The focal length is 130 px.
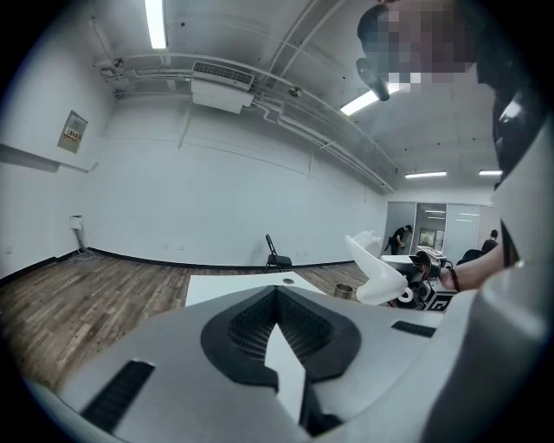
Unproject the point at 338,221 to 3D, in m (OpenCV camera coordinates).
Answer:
(1.653, 0.028, 3.286)

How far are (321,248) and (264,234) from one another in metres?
1.550

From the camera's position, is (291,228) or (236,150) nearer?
(236,150)

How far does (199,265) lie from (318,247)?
8.573 feet

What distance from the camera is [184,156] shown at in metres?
1.808

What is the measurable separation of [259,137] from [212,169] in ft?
3.638

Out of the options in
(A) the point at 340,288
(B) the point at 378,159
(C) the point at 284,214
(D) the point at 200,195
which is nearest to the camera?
(A) the point at 340,288

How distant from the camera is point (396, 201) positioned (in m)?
3.798

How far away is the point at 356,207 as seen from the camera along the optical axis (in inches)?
141.57

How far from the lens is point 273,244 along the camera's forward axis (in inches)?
101.72

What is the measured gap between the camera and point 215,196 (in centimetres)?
209.5

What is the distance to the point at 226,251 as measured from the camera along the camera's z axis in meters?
2.236

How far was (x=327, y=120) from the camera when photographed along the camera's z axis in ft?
7.337

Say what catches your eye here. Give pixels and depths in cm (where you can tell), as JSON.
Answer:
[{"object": "soap dish", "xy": [377, 273]}, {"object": "folding chair", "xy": [273, 256], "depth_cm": 202.7}]

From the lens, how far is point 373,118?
214.5 cm

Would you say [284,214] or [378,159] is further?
[378,159]

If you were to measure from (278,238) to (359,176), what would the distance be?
329.8cm

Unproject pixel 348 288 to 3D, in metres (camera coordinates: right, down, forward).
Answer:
(1.002, 0.938, 1.555)
